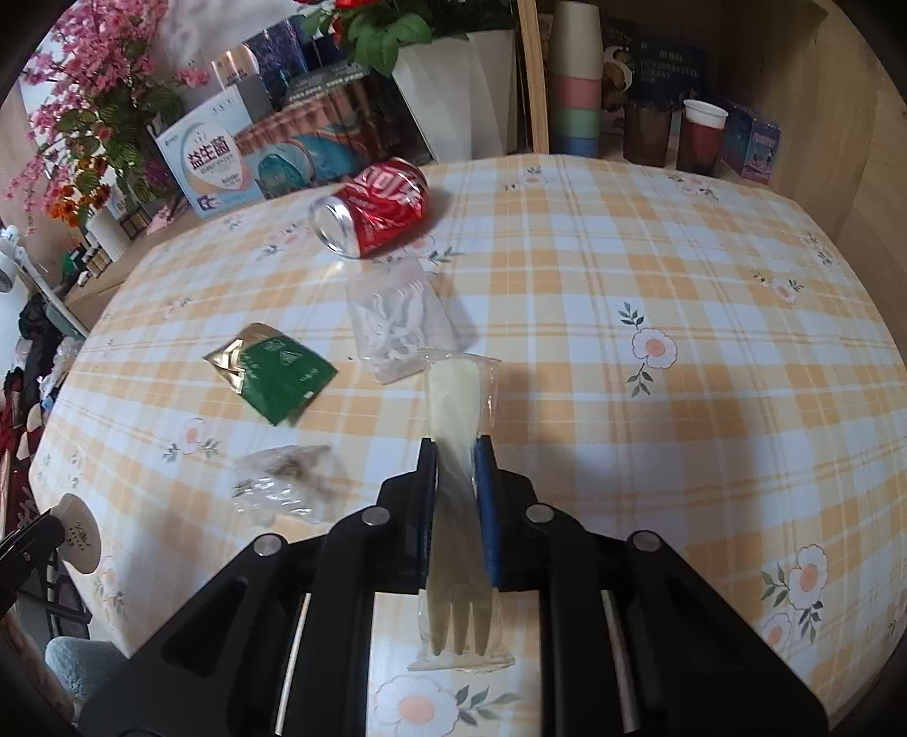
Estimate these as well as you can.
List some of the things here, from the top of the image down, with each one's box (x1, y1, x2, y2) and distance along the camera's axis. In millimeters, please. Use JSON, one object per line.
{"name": "white flower pot", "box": [393, 30, 516, 163], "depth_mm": 321}
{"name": "dark red cup", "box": [676, 100, 728, 176], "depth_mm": 283}
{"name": "red soda can", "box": [310, 158, 428, 259], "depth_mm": 281}
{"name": "translucent white plastic packet", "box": [347, 258, 457, 384], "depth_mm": 229}
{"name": "green foil packet", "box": [205, 323, 337, 426], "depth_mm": 203}
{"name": "translucent white plastic packet", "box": [409, 350, 514, 671], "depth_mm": 95}
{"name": "crumpled clear plastic wrapper", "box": [232, 446, 333, 526], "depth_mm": 164}

